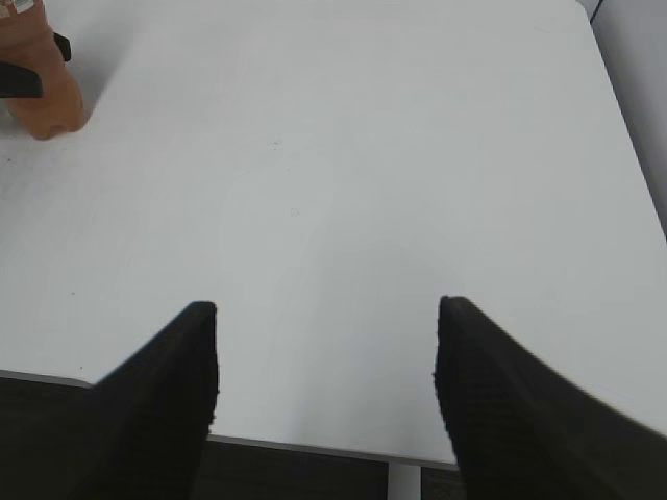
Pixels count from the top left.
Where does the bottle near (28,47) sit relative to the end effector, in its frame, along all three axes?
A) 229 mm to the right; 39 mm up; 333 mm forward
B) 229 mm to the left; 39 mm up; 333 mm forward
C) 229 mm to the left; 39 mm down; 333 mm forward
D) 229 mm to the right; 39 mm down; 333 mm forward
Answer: B
